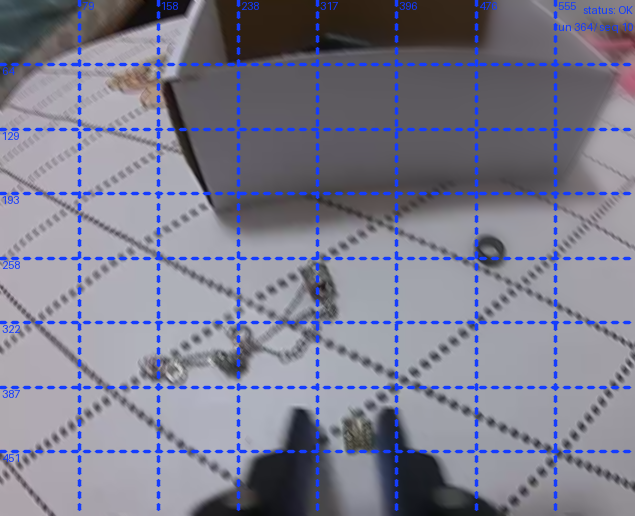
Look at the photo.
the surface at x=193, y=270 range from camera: 162 mm
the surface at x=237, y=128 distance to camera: 143 mm
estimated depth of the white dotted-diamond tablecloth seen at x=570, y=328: 137 mm
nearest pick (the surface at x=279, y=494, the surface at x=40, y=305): the surface at x=279, y=494
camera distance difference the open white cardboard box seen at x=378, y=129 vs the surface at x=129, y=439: 29 mm
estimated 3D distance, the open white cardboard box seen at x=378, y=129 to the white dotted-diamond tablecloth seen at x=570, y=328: 109 mm
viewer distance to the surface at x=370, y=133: 153 mm
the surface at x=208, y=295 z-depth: 154 mm
